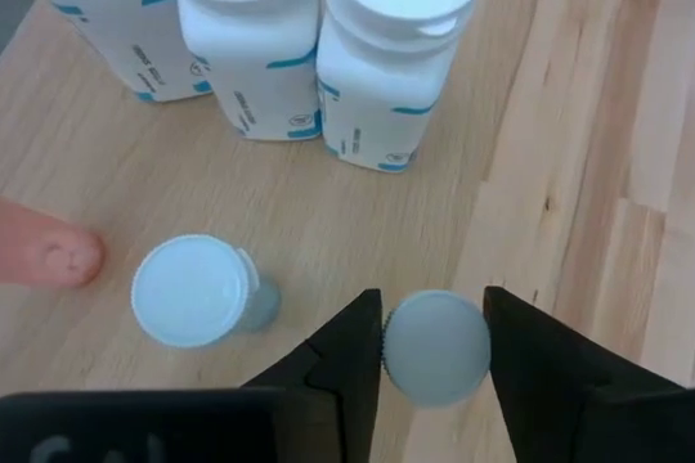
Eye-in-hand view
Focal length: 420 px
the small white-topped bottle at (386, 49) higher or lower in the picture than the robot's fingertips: Higher.
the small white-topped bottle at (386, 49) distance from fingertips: 7 cm.
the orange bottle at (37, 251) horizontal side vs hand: Left.
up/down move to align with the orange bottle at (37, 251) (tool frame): Up by 1 cm.
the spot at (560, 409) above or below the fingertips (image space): Below.
